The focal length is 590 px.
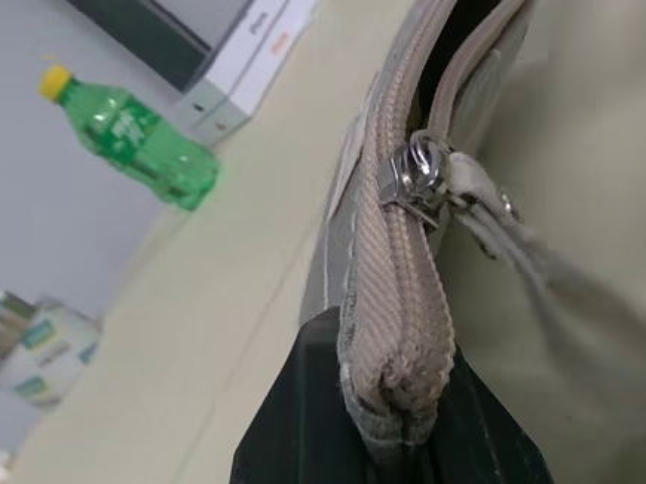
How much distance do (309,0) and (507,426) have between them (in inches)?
22.81

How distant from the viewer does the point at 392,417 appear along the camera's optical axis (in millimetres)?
62

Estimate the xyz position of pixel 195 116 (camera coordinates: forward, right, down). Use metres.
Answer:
(0.562, -0.121, -0.118)

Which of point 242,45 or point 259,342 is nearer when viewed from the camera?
point 259,342

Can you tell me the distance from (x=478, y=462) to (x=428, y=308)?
0.02 metres

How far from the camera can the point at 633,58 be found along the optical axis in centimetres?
16.0

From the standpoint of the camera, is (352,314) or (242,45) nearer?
(352,314)

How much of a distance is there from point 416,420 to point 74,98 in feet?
1.53

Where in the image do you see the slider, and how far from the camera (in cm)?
(413,181), 7.7 cm

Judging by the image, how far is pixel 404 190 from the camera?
0.250 feet

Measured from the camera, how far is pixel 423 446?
0.06 meters

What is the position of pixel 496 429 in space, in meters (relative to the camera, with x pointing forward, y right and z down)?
(0.064, 0.019, 0.021)

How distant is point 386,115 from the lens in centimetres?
8.9

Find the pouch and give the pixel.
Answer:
(489, 6)

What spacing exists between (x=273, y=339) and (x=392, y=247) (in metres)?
0.19

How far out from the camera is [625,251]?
12.6 cm

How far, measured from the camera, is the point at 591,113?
0.16 m

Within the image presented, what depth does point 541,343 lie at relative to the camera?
5.03 inches

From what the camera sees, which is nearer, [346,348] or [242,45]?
[346,348]
